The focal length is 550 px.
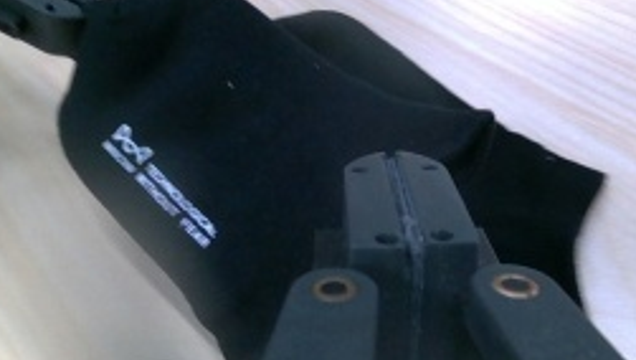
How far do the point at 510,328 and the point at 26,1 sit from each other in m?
0.189

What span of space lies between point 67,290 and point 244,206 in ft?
0.294

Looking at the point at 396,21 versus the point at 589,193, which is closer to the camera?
the point at 589,193

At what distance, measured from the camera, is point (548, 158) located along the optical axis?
0.189 meters

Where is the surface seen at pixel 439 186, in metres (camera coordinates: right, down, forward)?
(0.020, 0.001, 0.091)

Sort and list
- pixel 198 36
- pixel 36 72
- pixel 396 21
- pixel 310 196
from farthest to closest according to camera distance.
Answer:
pixel 36 72
pixel 396 21
pixel 198 36
pixel 310 196

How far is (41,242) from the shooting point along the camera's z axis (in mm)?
232

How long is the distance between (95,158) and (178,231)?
0.036 metres

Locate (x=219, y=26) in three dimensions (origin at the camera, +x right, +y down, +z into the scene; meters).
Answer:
(-0.034, -0.054, 0.192)

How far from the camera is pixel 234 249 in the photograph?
0.174 meters

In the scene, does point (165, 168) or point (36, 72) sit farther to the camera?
point (36, 72)

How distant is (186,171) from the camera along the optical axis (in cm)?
18.0

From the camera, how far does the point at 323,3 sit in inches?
10.41

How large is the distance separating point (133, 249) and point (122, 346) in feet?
0.123

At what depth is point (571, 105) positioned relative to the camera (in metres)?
0.199

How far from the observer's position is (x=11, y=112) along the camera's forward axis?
284mm

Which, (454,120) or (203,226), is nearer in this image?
(203,226)

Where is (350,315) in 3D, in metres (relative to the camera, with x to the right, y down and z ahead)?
(0.004, 0.016, 0.064)

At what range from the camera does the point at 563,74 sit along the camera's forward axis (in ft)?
0.679

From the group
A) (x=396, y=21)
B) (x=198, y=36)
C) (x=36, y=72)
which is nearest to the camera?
(x=198, y=36)

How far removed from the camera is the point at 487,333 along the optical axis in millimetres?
64

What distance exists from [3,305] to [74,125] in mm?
90
